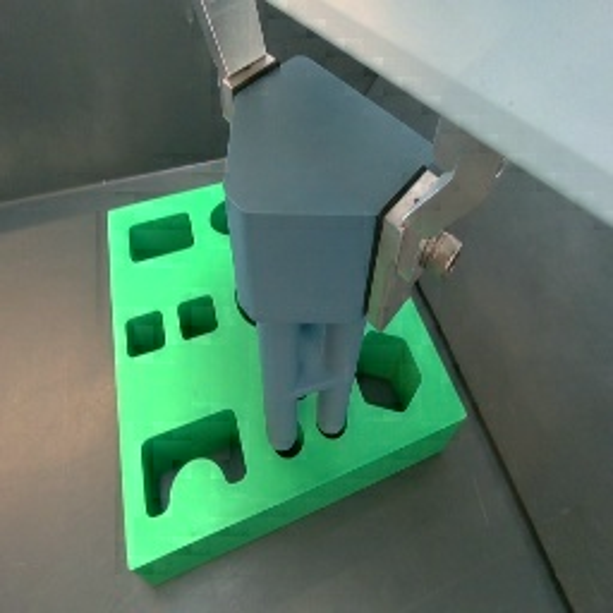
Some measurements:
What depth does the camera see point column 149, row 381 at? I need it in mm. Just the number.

260

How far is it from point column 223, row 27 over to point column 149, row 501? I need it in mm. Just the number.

209

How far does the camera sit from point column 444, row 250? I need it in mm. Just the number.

106

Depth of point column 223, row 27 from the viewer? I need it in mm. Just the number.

127

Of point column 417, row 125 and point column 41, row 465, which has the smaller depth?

point column 41, row 465

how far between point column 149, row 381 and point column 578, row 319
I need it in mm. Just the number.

315

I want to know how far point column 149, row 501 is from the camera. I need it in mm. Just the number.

235

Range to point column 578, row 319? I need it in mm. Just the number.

276

